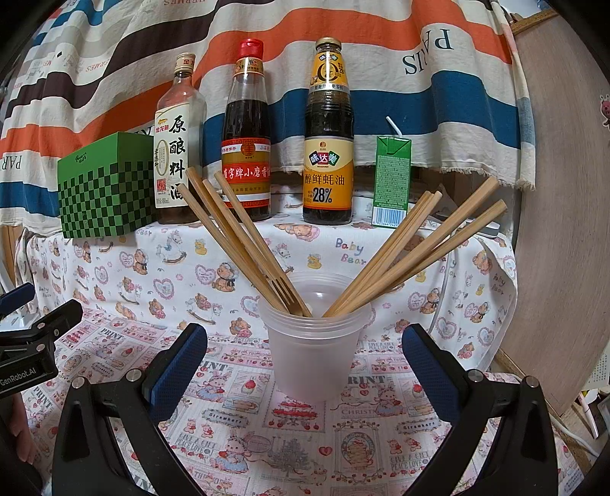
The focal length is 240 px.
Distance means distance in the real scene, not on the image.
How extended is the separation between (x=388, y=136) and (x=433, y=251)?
21.5 cm

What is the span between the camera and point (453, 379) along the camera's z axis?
0.201 feet

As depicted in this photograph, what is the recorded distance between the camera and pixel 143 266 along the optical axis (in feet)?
0.871

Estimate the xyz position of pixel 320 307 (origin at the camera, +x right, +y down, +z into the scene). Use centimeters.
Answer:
(1.6, 5.2, 23.9)

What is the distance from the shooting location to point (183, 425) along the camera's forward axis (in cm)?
14.7

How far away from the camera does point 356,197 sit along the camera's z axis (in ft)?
1.131

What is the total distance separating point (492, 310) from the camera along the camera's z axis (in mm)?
273

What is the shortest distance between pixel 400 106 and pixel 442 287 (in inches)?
9.94

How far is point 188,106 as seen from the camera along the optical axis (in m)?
0.227

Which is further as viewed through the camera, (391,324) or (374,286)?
(391,324)

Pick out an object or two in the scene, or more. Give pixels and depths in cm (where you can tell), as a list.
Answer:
- striped sheet [381,53]
- wooden fork [284,293]: 19.3 cm
- frosted plastic cup [316,355]: 17.0 cm
- small green carton [392,179]: 24.1 cm
- chopsticks [415,252]

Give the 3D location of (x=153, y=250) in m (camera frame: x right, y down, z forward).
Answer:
(-0.196, -0.008, 0.258)

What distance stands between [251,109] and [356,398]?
34.2cm

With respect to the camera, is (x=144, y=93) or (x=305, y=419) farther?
(x=144, y=93)

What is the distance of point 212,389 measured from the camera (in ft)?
0.651

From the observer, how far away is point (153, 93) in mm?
266

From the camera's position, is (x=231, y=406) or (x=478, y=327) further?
(x=478, y=327)

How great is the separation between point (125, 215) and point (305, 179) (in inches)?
9.13
